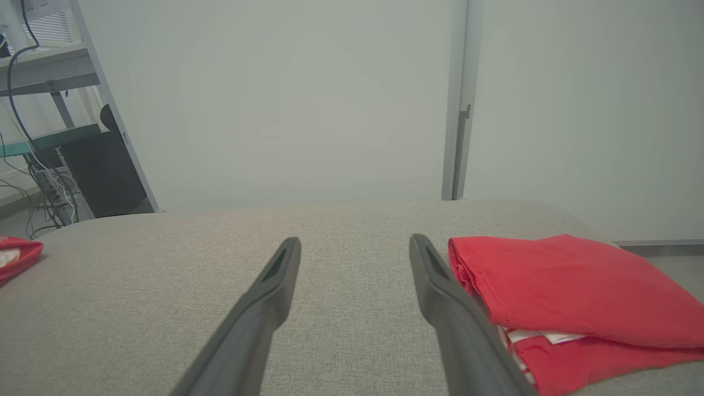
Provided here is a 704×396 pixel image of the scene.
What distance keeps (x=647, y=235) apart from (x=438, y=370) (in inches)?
40.47

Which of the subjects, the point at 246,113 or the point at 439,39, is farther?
the point at 246,113

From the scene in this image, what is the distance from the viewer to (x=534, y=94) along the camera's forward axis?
26.29 inches

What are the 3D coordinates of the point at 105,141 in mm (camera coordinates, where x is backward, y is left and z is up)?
(-1491, 1394, 452)

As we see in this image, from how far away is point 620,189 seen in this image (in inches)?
29.60

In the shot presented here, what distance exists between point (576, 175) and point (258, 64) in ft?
3.00

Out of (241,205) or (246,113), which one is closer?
(246,113)

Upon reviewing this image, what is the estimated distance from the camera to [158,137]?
82.1 cm

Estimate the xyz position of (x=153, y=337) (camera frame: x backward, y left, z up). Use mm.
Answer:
(-262, 195, -114)

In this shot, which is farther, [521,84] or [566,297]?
[521,84]

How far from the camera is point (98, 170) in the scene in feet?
4.67

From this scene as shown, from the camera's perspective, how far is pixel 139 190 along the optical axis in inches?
68.87

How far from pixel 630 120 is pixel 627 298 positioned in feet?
2.37

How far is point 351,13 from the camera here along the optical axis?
2.071 feet

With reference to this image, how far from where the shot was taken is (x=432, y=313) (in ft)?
0.27

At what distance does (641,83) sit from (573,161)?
22.4 cm

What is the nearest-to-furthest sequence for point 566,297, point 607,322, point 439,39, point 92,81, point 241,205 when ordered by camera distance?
point 607,322, point 566,297, point 439,39, point 241,205, point 92,81

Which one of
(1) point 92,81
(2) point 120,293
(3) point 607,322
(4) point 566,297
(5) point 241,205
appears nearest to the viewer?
(3) point 607,322

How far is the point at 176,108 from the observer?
2.541 ft

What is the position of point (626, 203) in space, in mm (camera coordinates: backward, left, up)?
(-768, -798, 54)

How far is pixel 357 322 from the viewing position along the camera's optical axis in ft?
0.85

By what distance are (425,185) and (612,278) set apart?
0.59 meters

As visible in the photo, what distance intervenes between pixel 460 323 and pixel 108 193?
1992mm
